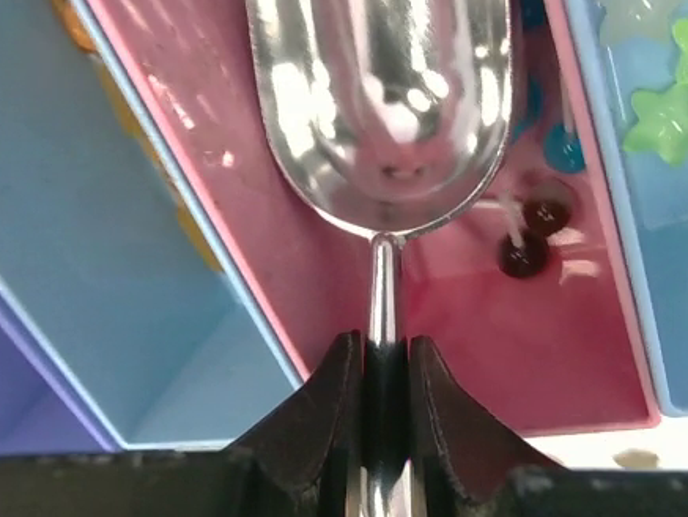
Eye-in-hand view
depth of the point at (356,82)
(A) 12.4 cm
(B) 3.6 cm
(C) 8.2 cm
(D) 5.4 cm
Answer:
A
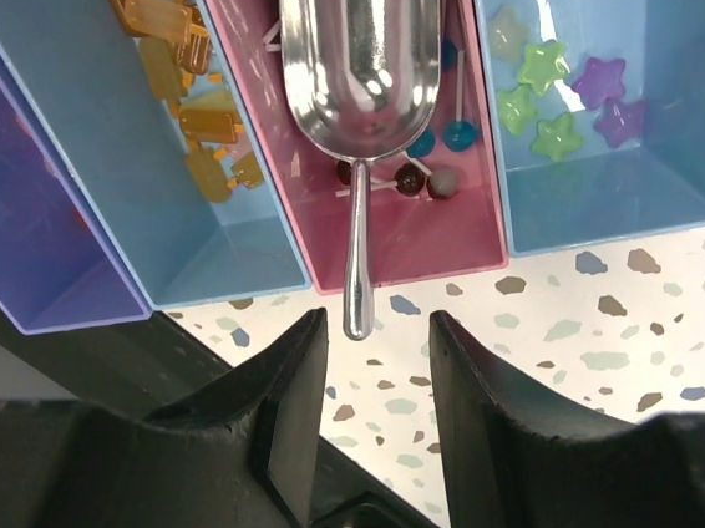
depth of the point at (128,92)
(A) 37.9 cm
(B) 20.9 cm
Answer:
B
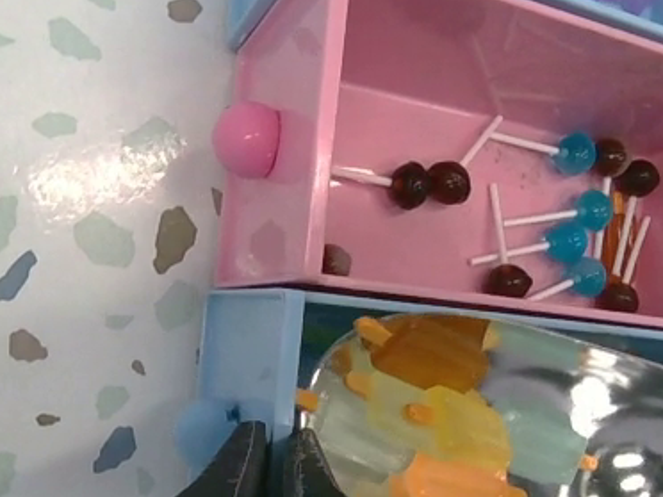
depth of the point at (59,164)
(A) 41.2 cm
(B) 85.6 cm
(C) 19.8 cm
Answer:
C
